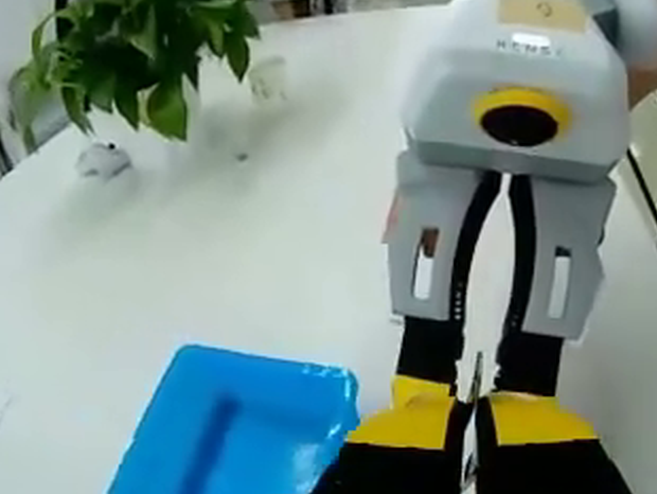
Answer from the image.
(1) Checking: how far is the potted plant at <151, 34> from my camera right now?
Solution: 42.6 centimetres
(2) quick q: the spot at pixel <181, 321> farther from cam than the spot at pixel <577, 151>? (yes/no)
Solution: yes
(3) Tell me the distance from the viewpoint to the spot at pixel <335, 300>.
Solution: 36.5 centimetres
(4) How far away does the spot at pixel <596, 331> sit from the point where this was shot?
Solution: 27.2 centimetres
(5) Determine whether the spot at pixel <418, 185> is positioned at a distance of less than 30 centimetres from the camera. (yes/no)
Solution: yes
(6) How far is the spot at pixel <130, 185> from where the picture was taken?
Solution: 63.0 centimetres
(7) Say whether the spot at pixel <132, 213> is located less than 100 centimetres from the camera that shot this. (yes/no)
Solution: yes
